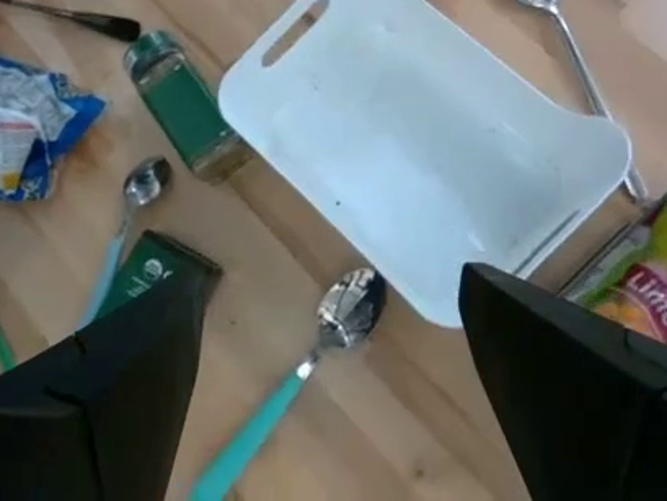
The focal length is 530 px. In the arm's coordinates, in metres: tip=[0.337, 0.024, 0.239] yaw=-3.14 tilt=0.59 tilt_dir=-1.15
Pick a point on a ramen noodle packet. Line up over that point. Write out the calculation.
Ramen noodle packet: pixel (661, 294)
Where the gripper would land: (410, 296)
Gap right in the picture ≈ 0.118 m
Gap up in the picture ≈ 0.001 m
Picture right, in the arm's axes = (cos(yaw), sin(yaw)) = (cos(-3.14), sin(-3.14)) = (-1.000, -0.002)
Picture up, in the arm's axes = (-sin(yaw), cos(yaw)) = (0.002, -1.000)
Move = gap right × picture right + gap up × picture up = 0.118 × (-1.000, -0.002) + 0.001 × (0.002, -1.000) = (-0.118, -0.001) m
Goal = tip + move = (0.337, 0.024) + (-0.118, -0.001) = (0.219, 0.023) m
Distance to move = √((-0.118)² + (-0.001)²) = 0.118 m
Lined up to begin with (within 0.02 m)? 0.118 ≥ 0.02, so no
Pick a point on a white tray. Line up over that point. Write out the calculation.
White tray: pixel (447, 167)
Where the gripper would land: (410, 296)
Gap right in the picture ≈ 0.026 m
Gap up in the picture ≈ 0.085 m
Picture right, in the arm's axes = (cos(yaw), sin(yaw)) = (cos(-3.14), sin(-3.14)) = (-1.000, -0.002)
Picture up, in the arm's axes = (-sin(yaw), cos(yaw)) = (0.002, -1.000)
Move = gap right × picture right + gap up × picture up = 0.026 × (-1.000, -0.002) + 0.085 × (0.002, -1.000) = (-0.026, -0.085) m
Goal = tip + move = (0.337, 0.024) + (-0.026, -0.085) = (0.311, -0.061) m
Distance to move = √((-0.026)² + (-0.085)²) = 0.089 m
Lined up to begin with (within 0.02 m)? 0.089 ≥ 0.02, so no
